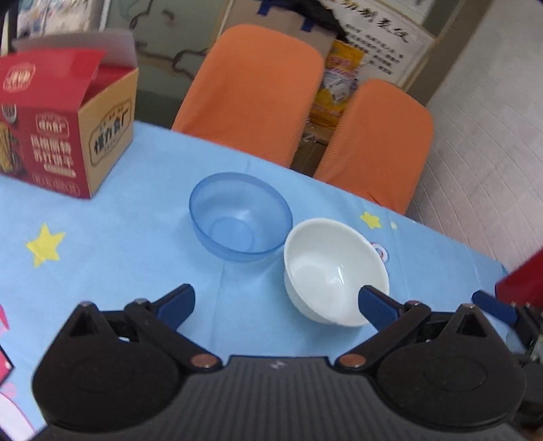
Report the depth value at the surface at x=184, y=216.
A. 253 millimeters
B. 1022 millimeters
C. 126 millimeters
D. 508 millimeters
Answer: A.
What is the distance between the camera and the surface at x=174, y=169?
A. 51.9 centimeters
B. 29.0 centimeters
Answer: B.
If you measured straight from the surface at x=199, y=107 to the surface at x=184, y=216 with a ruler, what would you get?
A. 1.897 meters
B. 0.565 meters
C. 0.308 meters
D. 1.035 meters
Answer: B.
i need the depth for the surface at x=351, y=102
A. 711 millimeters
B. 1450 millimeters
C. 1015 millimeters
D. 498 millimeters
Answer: A.
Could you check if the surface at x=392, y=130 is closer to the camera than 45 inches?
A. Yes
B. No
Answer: A.
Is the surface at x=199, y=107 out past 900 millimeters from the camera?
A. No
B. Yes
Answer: A.
